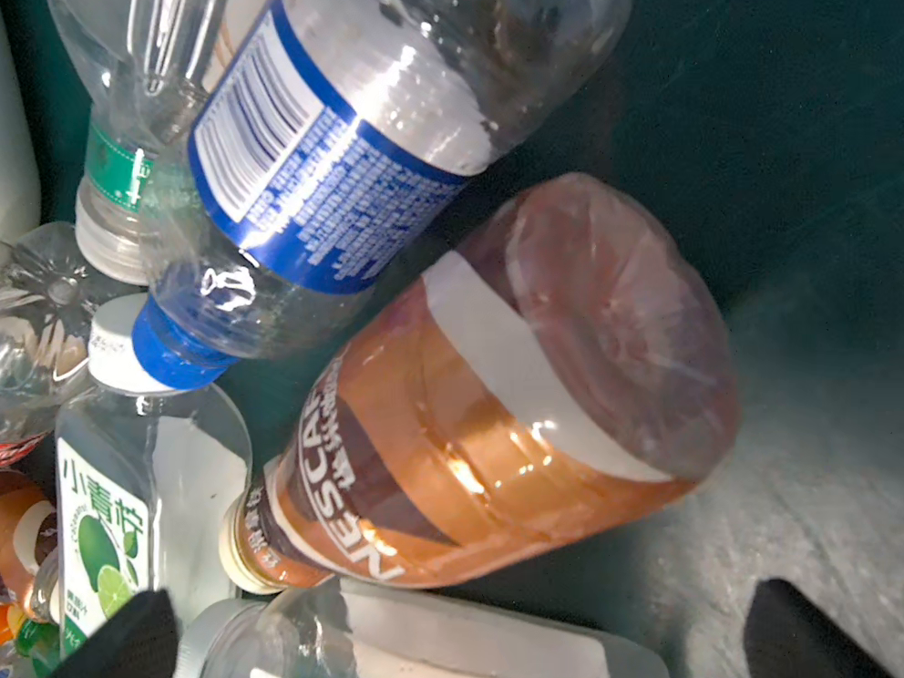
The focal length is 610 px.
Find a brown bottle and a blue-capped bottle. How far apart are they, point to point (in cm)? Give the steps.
Brown bottle: pixel (525, 409), depth: about 9.1 cm
Blue-capped bottle: pixel (446, 10), depth: about 10.2 cm
Offset across the image: about 6.1 cm
Depth offset = 10.2 - 9.1 = 1.1 cm
Total distance = sqrt(offset across the image^2 + depth offset^2) = sqrt(6.1^2 + 1.1^2) = 6.2 cm
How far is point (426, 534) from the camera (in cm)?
11.4
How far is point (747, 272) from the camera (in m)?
0.131
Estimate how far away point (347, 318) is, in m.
0.151
